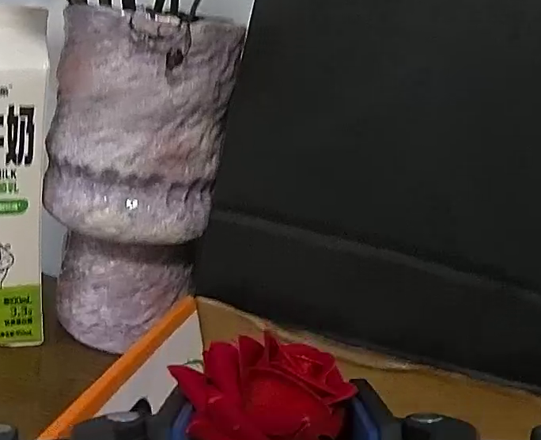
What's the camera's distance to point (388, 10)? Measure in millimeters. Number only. 318
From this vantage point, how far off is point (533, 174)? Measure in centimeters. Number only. 31.6
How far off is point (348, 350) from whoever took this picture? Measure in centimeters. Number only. 35.2
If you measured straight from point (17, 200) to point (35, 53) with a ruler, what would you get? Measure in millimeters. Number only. 95
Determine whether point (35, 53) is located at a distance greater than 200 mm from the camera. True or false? true
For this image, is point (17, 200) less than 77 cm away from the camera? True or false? true
